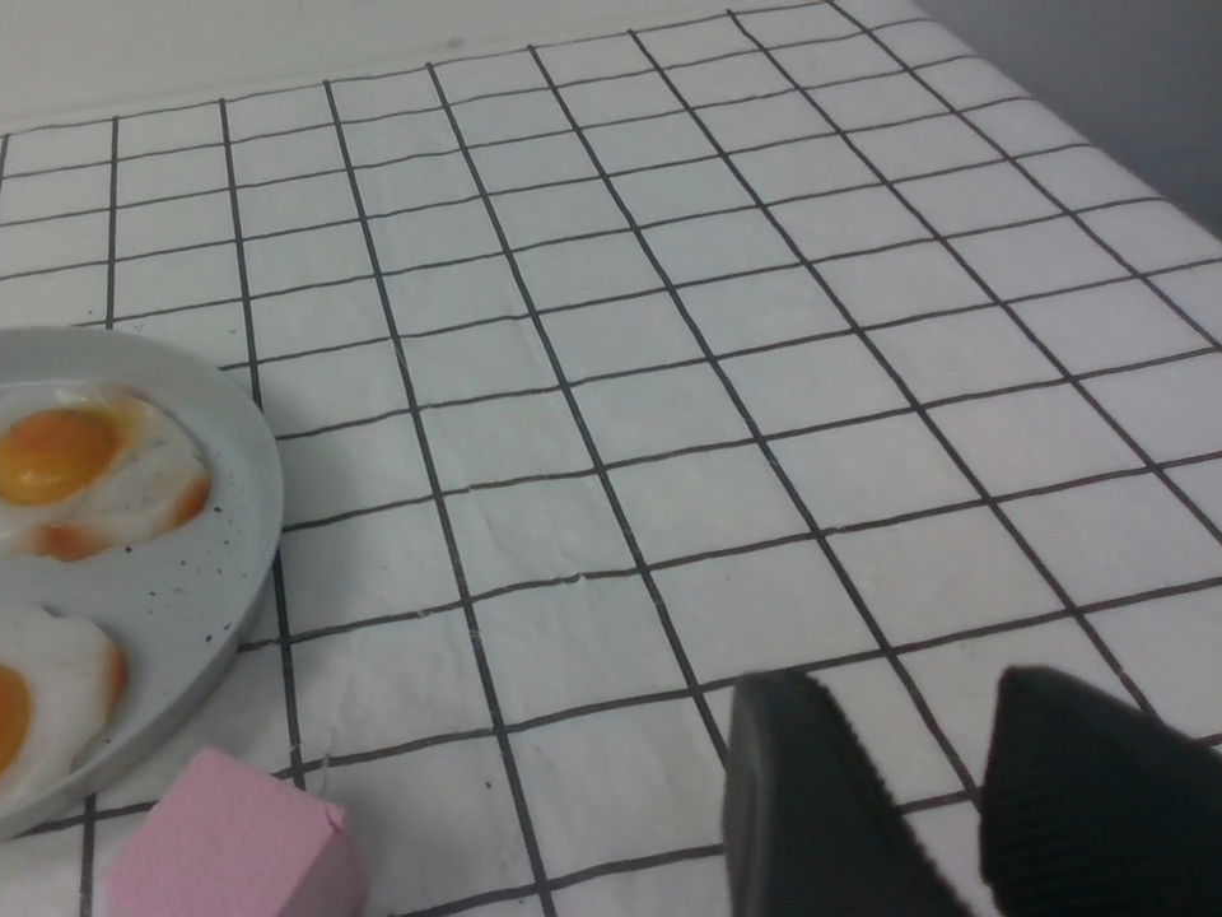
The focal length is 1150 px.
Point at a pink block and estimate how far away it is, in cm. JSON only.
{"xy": [239, 833], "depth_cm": 21.9}
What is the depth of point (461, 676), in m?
0.282
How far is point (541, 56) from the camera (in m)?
0.534
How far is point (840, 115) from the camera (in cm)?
46.9
